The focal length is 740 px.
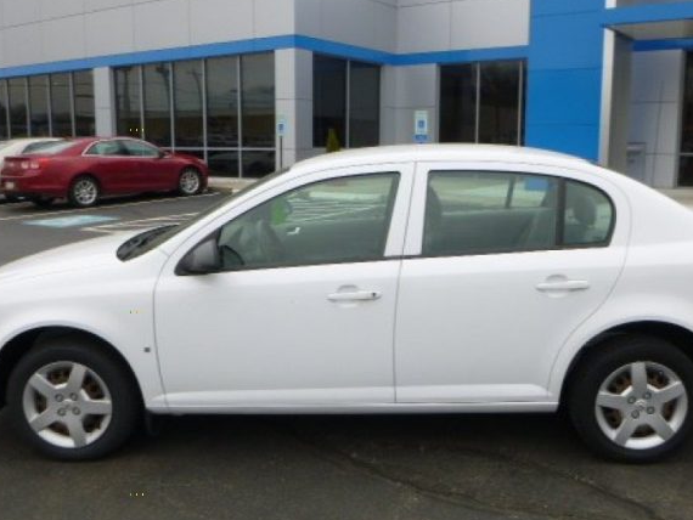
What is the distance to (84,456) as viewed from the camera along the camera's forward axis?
3913mm

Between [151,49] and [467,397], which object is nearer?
[467,397]

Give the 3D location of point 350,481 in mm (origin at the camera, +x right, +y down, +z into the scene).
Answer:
(22, 1091, 3678)

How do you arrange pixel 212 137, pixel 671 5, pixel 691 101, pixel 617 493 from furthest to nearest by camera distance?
pixel 212 137
pixel 691 101
pixel 671 5
pixel 617 493

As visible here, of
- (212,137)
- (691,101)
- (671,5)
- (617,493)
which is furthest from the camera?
(212,137)

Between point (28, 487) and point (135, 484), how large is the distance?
0.52 meters

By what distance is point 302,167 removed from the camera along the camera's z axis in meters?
4.00

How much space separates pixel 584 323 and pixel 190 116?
800 inches

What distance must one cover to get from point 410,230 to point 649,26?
14.4 metres

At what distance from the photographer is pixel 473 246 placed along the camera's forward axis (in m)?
3.74

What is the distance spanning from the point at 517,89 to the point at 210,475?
19956 mm

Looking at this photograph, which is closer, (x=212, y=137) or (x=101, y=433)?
(x=101, y=433)

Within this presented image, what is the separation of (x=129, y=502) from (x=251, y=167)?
18428 mm

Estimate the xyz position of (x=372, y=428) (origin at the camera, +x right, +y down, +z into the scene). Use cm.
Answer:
(15, 97, 432)

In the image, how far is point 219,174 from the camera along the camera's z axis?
72.9ft

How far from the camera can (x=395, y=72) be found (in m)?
23.6

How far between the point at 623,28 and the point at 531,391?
14.7 metres

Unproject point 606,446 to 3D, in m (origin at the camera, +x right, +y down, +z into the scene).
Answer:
(1.32, 0.95, 3.74)

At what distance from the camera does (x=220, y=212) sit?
3831 mm

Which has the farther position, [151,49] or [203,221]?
[151,49]

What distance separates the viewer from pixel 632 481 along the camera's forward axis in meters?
3.61

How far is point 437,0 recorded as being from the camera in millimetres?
22500

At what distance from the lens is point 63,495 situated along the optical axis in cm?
362
